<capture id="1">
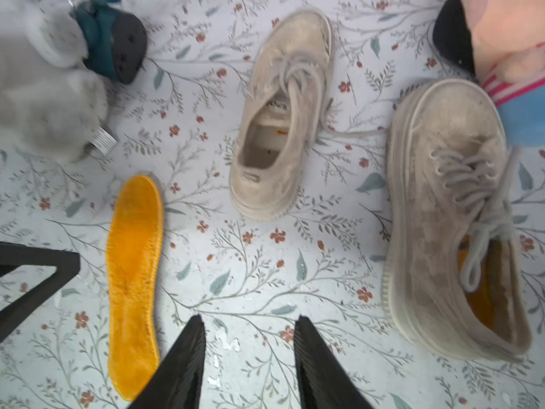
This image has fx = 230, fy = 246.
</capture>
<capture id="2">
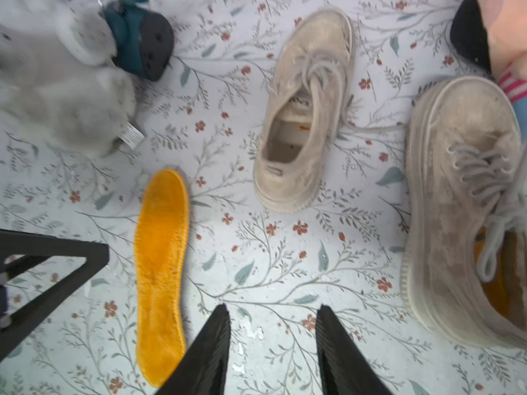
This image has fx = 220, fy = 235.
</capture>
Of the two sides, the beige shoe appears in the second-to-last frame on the right.
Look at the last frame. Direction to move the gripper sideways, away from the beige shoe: left.
